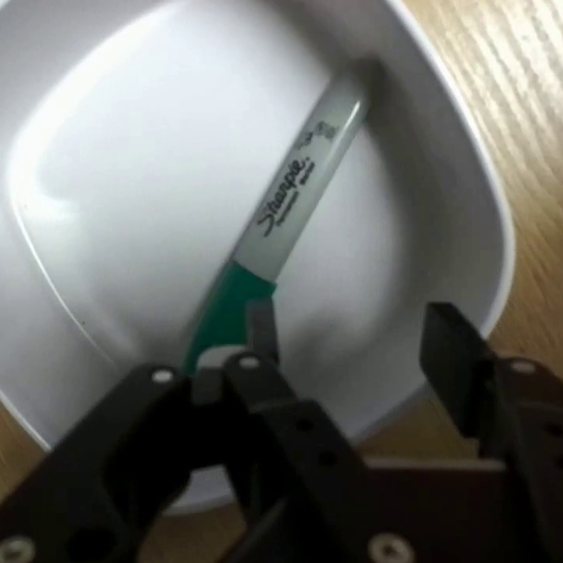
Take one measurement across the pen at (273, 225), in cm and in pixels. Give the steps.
True span ~ 2.1 cm
Opposite edges: (253, 214), (298, 239)
Span in pixels = sqrt((298 - 253)**2 + (239 - 214)**2) = 51 px
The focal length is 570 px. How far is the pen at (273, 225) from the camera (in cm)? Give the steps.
Depth = focal length * true span / span in pixels = 570 * 2.1 / 51 = 23.5 cm
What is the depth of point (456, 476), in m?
0.090
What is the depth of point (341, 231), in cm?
23.2
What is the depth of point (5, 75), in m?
0.219
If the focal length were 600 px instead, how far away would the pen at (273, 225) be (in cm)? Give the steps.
Depth = focal length * true span / span in pixels = 600 * 2.1 / 51 = 24.7 cm
